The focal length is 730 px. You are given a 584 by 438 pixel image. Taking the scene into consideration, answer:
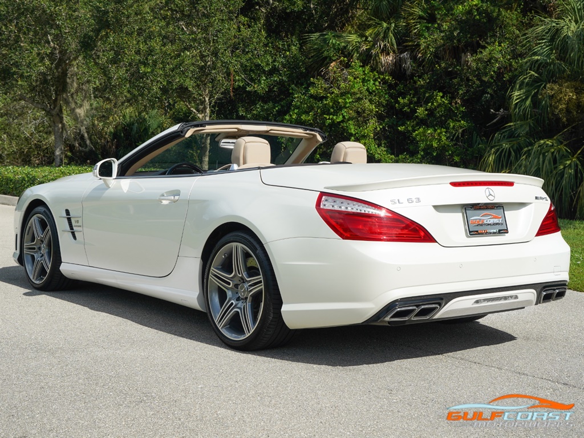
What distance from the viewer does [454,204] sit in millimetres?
4258

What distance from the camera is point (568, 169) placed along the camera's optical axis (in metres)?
12.8

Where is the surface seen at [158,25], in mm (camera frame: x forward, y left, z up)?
(19750, 3607, 5222)

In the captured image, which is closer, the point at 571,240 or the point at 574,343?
the point at 574,343

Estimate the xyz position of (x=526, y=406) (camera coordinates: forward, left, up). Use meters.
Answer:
(3.63, -1.16, -0.93)

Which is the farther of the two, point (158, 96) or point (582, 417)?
point (158, 96)

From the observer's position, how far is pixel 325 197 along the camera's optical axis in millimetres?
4211

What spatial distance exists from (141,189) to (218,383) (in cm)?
207

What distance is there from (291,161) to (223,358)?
7.40 ft

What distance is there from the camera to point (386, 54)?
59.7 ft

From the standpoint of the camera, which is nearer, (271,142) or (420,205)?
(420,205)

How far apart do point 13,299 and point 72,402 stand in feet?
9.61

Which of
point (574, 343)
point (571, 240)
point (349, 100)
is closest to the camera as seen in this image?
point (574, 343)

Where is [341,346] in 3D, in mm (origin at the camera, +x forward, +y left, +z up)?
(4805, -327, -836)

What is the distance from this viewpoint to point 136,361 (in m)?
4.41

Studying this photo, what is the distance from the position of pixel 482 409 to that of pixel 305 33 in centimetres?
1992

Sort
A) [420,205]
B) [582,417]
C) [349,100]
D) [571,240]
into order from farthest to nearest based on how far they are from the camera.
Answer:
1. [349,100]
2. [571,240]
3. [420,205]
4. [582,417]

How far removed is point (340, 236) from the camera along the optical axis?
4.08 m

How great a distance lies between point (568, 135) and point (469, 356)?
1029cm

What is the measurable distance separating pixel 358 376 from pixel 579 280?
13.8ft

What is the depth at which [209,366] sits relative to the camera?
4.29 meters

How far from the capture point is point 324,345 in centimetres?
481

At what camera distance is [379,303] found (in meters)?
4.01
